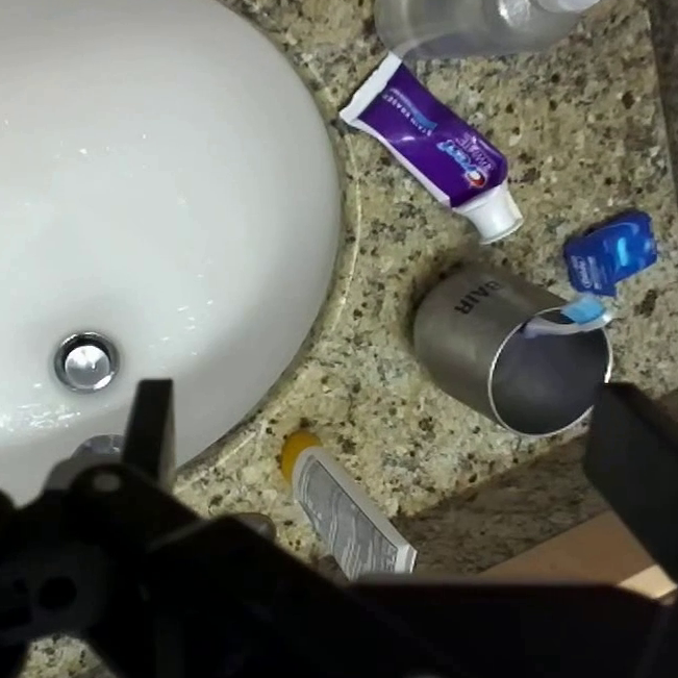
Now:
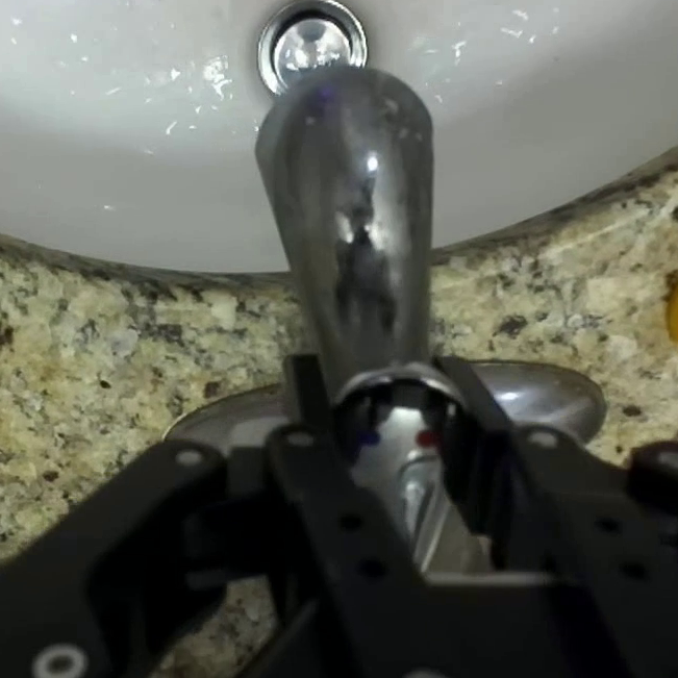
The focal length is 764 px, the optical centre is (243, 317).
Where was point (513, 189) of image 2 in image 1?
[195, 437]
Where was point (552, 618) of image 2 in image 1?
on the gripper
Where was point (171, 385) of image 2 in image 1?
hidden
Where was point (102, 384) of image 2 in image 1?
hidden
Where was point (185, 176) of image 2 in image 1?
[34, 472]
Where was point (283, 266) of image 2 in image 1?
hidden
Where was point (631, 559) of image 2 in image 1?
on the gripper
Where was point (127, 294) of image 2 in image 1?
hidden
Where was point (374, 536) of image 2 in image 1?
on the gripper
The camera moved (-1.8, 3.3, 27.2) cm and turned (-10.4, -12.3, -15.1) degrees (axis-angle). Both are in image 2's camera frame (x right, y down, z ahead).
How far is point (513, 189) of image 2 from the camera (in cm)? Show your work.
In image 1: (195, 437)
Lens distortion: small
Without the rotation = (195, 437) rotated by (10.4, 12.3, 15.1) degrees = (347, 304)
Parallax in x = 347 - 513 = -166 px
Pixels from centre = 347 - 243 = 104 px
Depth = (focal length * move right - pixels from centre * move ahead) / parallax = (764 * (-1.8) - 104 * 27.2) / (-166) = (-1375.2 - 2828.8) / (-166) = -4204 / (-166) = 25.3 cm
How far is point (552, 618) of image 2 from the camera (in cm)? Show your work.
In image 1: it moves with the camera, so can't triangulate
Depth by eye ≈ 9.1 cm
